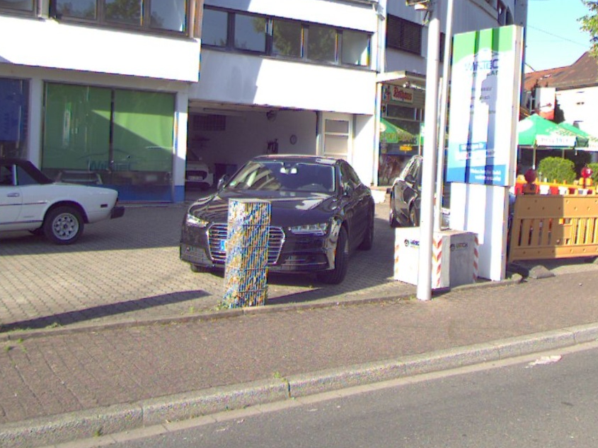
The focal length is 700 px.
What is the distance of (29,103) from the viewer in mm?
16099

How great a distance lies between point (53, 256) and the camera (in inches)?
356

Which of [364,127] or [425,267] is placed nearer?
[425,267]

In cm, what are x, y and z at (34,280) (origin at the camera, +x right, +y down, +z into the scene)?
(-282, 57, 749)

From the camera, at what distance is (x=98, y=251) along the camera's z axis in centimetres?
964

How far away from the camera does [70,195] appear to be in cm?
1060

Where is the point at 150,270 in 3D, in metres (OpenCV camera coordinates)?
(-1.75, 0.52, 8.28)

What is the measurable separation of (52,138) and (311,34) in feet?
32.2

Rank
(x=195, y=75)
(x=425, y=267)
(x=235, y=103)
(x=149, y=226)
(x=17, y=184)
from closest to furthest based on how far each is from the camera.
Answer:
(x=425, y=267) < (x=17, y=184) < (x=149, y=226) < (x=195, y=75) < (x=235, y=103)

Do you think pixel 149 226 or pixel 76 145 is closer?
pixel 149 226

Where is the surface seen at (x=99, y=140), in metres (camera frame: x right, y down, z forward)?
(-4.95, -2.01, 17.16)

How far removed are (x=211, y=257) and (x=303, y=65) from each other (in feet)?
43.3

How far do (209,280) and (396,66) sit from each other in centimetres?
1434

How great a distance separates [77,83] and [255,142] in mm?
9086

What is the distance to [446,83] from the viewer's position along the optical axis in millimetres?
9110

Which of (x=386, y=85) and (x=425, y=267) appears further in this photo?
(x=386, y=85)

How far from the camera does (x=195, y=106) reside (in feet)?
79.6

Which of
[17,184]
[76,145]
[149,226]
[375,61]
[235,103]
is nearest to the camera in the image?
[17,184]

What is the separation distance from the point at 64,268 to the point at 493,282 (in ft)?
16.6

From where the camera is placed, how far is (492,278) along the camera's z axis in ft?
27.4

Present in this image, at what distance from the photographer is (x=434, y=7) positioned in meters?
7.20

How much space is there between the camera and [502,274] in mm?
8503

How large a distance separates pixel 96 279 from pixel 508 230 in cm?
553
